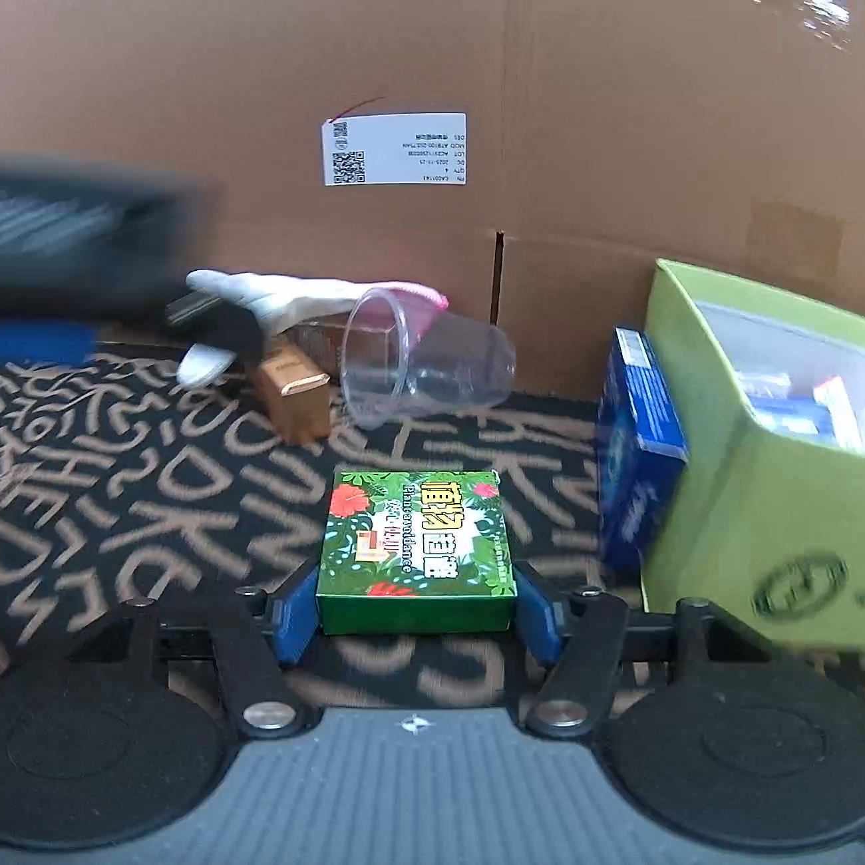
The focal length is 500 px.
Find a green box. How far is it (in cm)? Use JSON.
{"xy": [418, 549], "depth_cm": 13.2}
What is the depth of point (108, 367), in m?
0.294
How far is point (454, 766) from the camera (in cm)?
4.8
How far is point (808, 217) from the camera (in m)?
0.190
